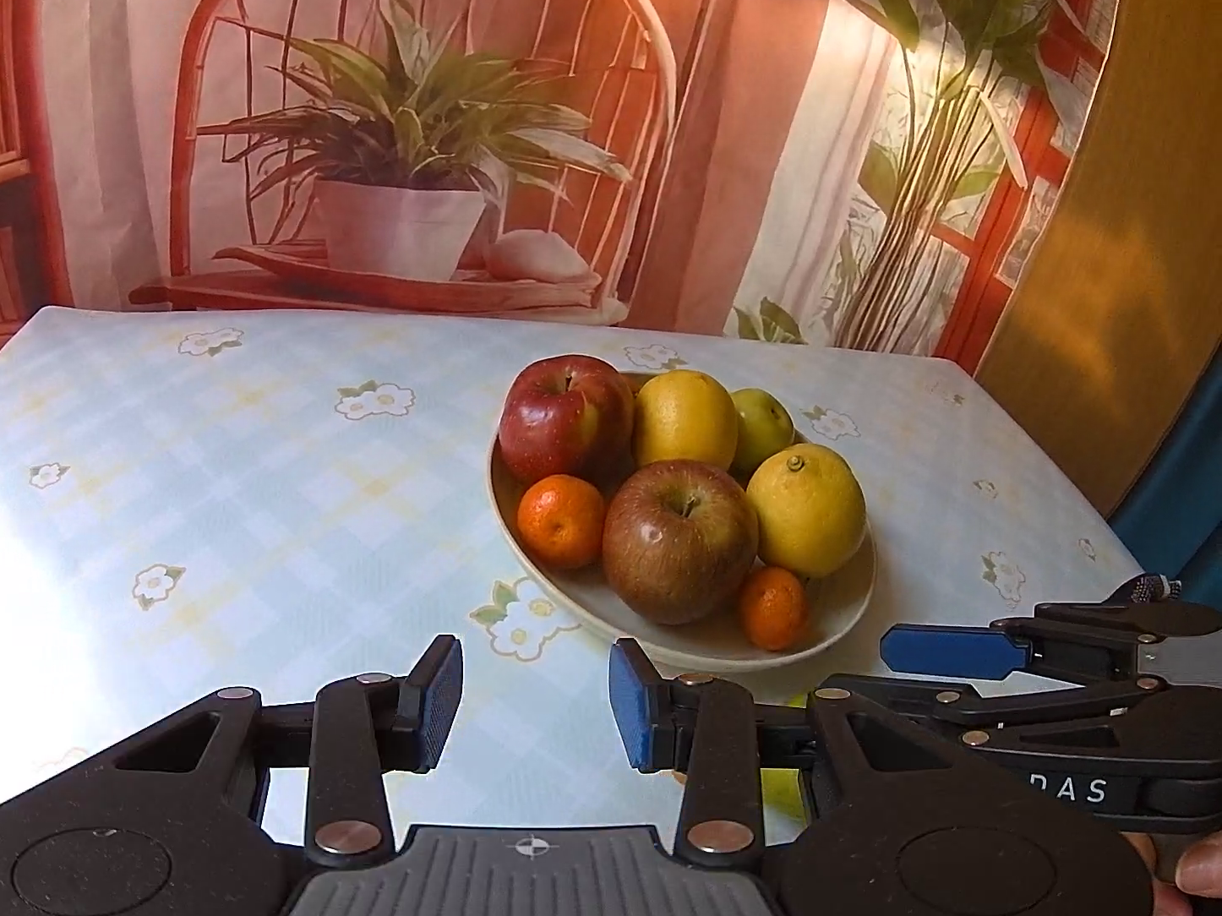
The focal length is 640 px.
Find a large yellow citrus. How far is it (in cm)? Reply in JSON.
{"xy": [684, 412], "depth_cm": 28.8}
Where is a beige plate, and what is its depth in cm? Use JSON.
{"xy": [698, 648], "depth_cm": 25.4}
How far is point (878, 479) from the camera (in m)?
0.38
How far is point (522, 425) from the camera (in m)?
0.28
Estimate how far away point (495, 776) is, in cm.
20.7
